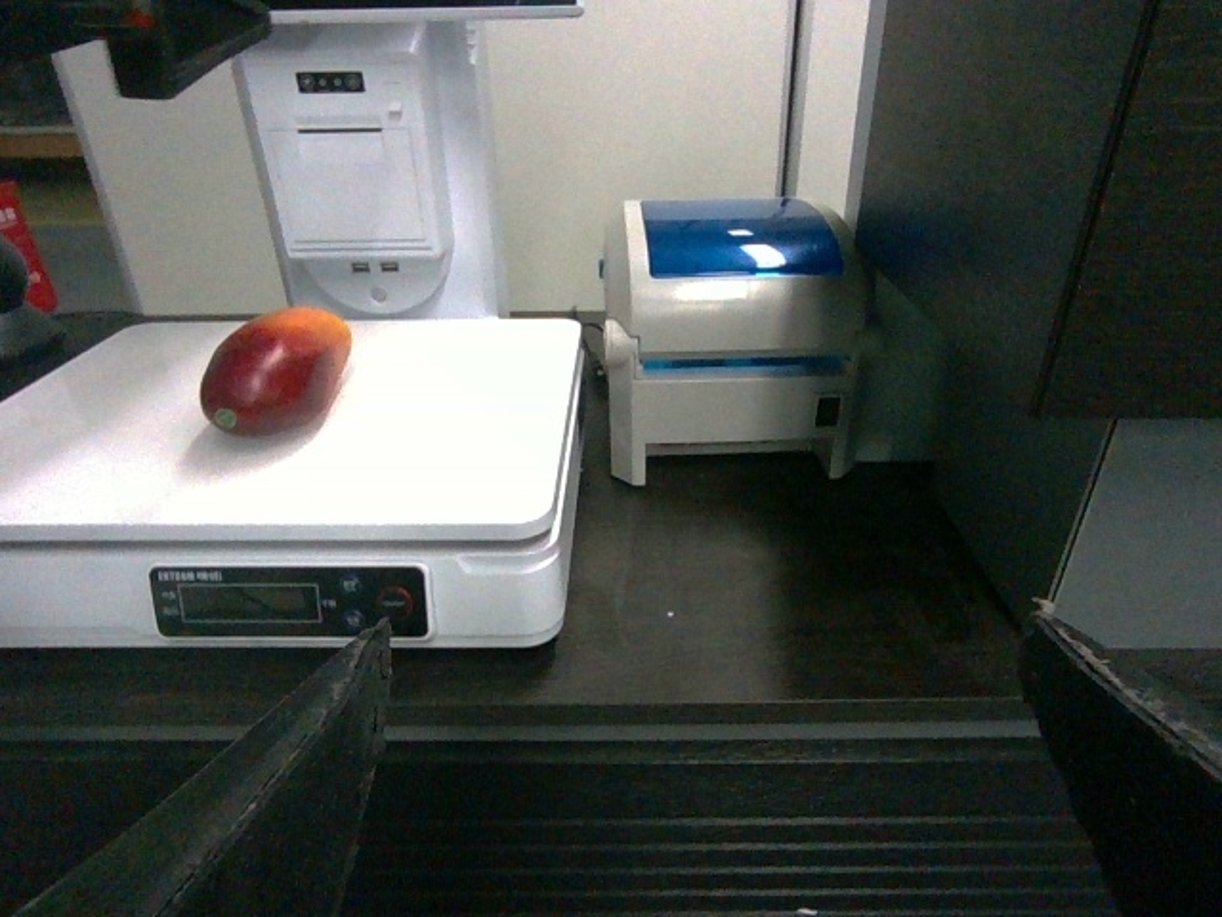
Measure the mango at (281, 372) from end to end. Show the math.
Real size ≈ 7.1 cm
Endpoints: (205, 372), (344, 372)
Size in the image = 344 - 205 = 139 px
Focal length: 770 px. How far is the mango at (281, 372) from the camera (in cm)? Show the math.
Depth = focal length × real size / size in the image = 770 × 7.1 / 139 = 39.3 cm
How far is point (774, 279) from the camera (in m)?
0.48
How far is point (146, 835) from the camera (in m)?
0.07
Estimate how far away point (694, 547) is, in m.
0.48
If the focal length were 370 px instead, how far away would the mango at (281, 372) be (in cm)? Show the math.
Depth = focal length × real size / size in the image = 370 × 7.1 / 139 = 18.9 cm
